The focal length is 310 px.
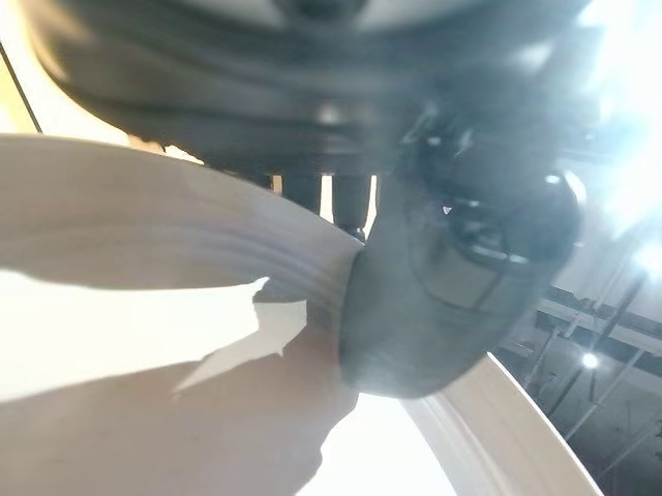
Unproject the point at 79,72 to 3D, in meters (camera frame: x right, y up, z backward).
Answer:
(-0.052, 0.037, -0.061)

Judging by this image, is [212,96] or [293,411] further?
[293,411]

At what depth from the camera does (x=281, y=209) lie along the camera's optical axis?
0.102 metres

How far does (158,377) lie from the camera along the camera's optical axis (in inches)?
3.69

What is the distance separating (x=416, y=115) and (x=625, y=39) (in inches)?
2.31

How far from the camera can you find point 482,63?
2.44 inches

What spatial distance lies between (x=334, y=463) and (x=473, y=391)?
4.8 cm

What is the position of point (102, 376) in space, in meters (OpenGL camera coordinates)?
(-0.067, -0.032, -0.087)

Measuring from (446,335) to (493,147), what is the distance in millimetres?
40

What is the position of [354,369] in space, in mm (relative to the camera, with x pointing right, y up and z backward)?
(3, -28, -81)

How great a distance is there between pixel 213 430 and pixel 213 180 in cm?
7.4

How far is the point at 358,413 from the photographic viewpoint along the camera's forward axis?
0.098 m

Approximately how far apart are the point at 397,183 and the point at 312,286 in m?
0.051

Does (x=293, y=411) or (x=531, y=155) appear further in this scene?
(x=293, y=411)

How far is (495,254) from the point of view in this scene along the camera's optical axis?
0.188ft

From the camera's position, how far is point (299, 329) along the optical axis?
114 mm

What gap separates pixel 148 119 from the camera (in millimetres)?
73

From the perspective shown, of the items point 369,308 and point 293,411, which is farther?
point 293,411

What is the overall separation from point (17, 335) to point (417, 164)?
105 mm

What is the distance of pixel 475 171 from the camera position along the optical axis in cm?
6.6

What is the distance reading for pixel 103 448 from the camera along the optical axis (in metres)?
0.078
